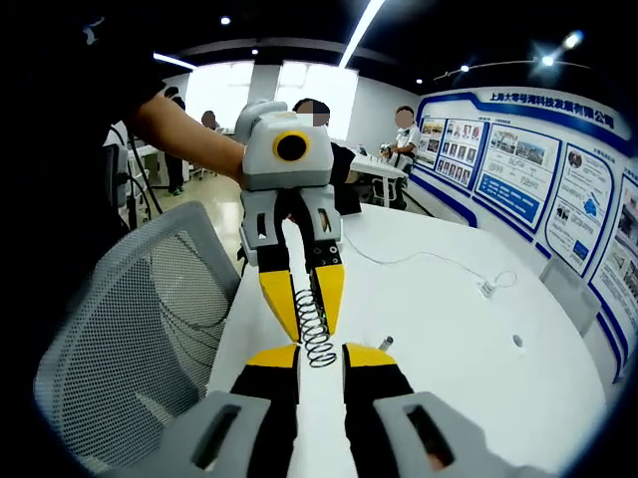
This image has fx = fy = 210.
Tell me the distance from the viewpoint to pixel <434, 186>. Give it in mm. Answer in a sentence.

Pixel <434, 186> sits 3335 mm from the camera.

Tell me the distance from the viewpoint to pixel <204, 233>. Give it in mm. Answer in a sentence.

Pixel <204, 233> sits 300 mm from the camera.

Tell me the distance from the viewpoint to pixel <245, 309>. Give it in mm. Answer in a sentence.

Pixel <245, 309> sits 307 mm from the camera.

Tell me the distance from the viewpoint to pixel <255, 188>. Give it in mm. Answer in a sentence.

Pixel <255, 188> sits 170 mm from the camera.

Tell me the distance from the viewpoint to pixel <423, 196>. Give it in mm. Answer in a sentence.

Pixel <423, 196> sits 3716 mm from the camera.

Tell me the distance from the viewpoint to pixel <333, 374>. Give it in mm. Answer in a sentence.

Pixel <333, 374> sits 238 mm from the camera.

